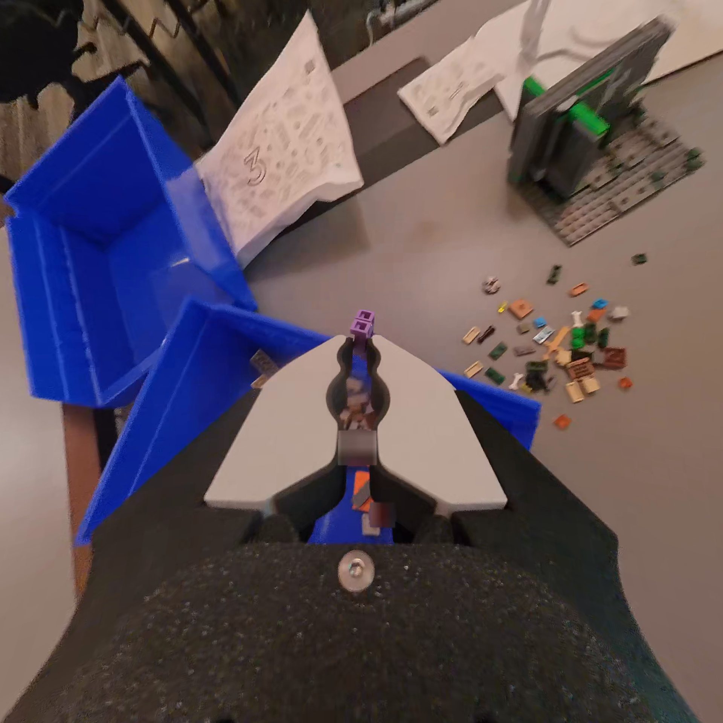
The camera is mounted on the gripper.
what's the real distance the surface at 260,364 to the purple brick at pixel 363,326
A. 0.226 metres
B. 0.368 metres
A.
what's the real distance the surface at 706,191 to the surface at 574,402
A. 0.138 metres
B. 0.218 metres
B.
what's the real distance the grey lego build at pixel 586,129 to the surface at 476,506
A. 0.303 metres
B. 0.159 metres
A.
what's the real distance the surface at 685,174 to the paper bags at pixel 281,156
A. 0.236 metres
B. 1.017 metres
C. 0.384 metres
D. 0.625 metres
C.
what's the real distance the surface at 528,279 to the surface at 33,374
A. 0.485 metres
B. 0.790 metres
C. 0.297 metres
A.
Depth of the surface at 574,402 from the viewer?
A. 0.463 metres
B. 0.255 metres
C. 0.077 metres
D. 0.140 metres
B.
